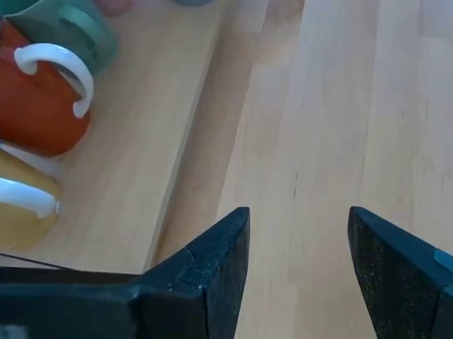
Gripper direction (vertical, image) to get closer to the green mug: up.
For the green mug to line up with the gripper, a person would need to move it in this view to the right.
